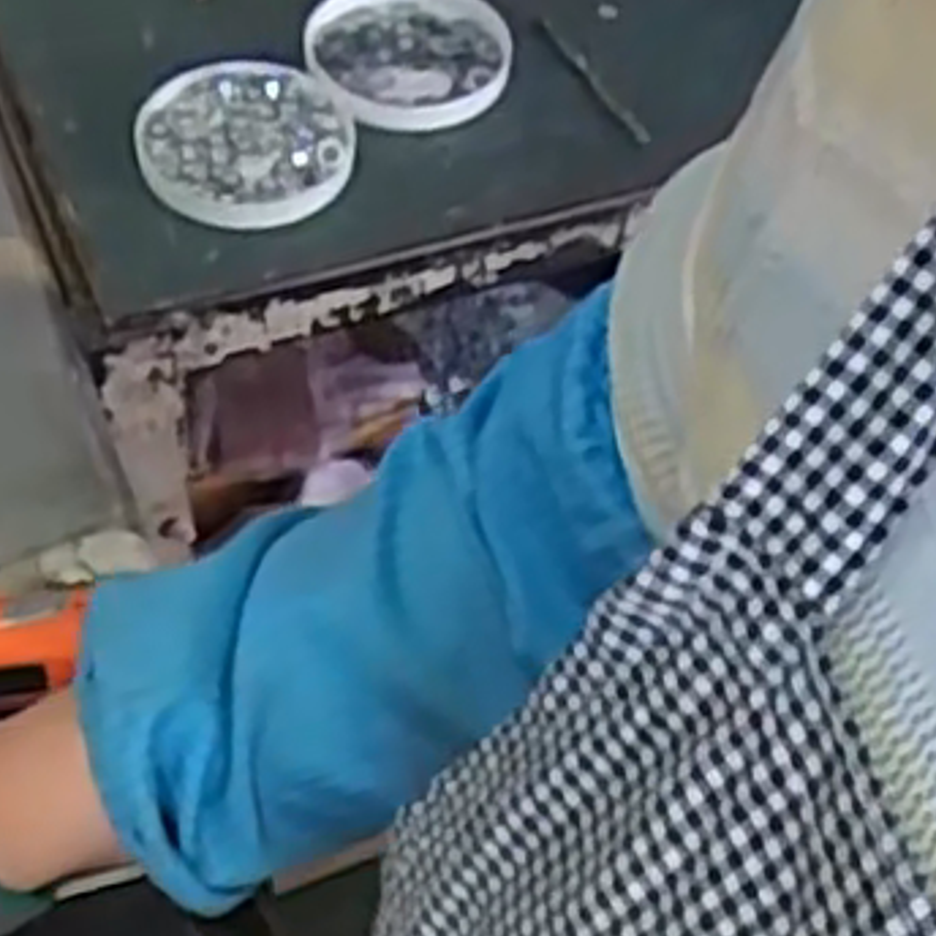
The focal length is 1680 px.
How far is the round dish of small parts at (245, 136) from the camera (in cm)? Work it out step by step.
Endpoints: (133, 146), (358, 146)
Physical span ≈ 10.8 cm
Span in pixels = 358 - 133 = 225 px
Distance from the camera = focal length × physical span / span in pixels = 1680 × 10.8 / 225 = 80.6 cm
